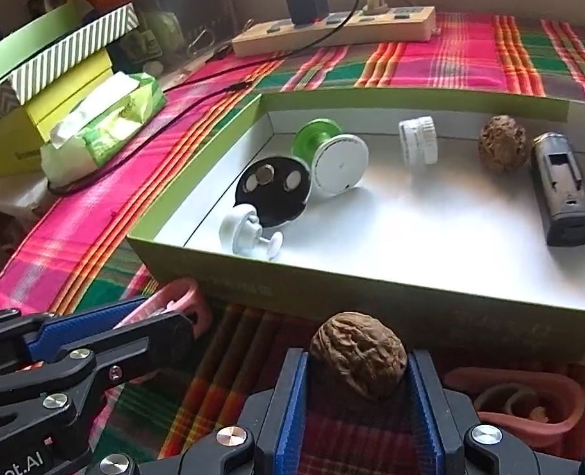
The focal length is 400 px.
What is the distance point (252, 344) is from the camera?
0.17m

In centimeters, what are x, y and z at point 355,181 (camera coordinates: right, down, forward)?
(3.4, -3.1, 21.4)

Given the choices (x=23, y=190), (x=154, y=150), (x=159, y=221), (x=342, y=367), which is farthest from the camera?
(x=23, y=190)

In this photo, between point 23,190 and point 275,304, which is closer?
point 275,304

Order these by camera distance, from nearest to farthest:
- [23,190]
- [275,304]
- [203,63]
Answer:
1. [275,304]
2. [23,190]
3. [203,63]

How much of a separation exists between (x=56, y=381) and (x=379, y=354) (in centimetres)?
9.3

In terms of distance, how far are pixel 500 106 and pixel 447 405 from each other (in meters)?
0.18

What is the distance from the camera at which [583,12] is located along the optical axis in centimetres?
35.9

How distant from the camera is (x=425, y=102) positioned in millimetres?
217

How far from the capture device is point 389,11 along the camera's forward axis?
0.41 metres

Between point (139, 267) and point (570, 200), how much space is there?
0.23m

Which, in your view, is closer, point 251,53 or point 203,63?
point 251,53

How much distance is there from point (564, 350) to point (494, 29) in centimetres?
41.9

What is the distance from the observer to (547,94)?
246 mm

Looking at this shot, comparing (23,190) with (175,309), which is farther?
(23,190)

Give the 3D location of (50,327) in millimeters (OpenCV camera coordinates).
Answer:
(-95, 32, 130)

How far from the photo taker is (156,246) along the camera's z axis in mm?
171

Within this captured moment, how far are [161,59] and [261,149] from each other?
395 mm

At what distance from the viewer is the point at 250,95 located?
0.37 metres

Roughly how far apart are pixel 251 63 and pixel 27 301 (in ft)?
1.16

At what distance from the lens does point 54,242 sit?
0.29m

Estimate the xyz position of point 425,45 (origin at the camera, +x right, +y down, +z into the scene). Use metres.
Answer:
(0.132, -0.205, 0.364)

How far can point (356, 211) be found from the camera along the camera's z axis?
0.20 m
